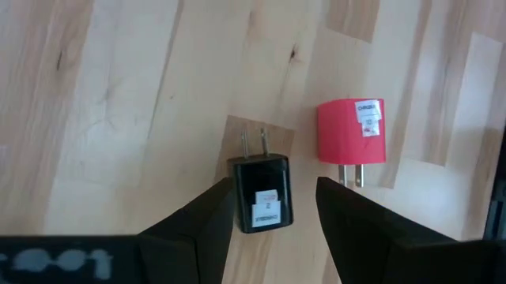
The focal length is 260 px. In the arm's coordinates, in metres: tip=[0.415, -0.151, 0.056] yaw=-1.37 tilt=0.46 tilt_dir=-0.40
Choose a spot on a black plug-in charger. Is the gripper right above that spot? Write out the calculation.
Black plug-in charger: pixel (261, 193)
Going straight down, the gripper lands at: (260, 181)
Error right in the image ~ 0.001 m
Error up in the image ~ -0.006 m
Image right, in the arm's axes = (cos(yaw), sin(yaw)) = (cos(-1.37), sin(-1.37)) = (0.199, -0.980)
Image up, in the arm's axes = (-sin(yaw), cos(yaw)) = (0.980, 0.199)
Move = error right * image right + error up * image up = 0.001 * (0.199, -0.980) + (-0.006) * (0.980, 0.199) = (-0.006, -0.002) m
Target = tip + move = (0.415, -0.151) + (-0.006, -0.002) = (0.409, -0.153) m
Distance to move = sqrt((-0.006)**2 + (-0.002)**2) = 0.006 m
Lined up (within 0.02 m)? 0.006 < 0.02, so yes
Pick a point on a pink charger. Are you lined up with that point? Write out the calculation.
Pink charger: pixel (352, 131)
Going straight down, the gripper lands at: (260, 181)
Error right in the image ~ 0.055 m
Error up in the image ~ 0.028 m
Image right, in the arm's axes = (cos(yaw), sin(yaw)) = (cos(-1.37), sin(-1.37)) = (0.199, -0.980)
Image up, in the arm's axes = (-sin(yaw), cos(yaw)) = (0.980, 0.199)
Move = error right * image right + error up * image up = 0.055 * (0.199, -0.980) + 0.028 * (0.980, 0.199) = (0.038, -0.048) m
Target = tip + move = (0.415, -0.151) + (0.038, -0.048) = (0.453, -0.199) m
Distance to move = sqrt(0.038**2 + (-0.048)**2) = 0.061 m
Lined up (within 0.02 m)? 0.061 >= 0.02, so no
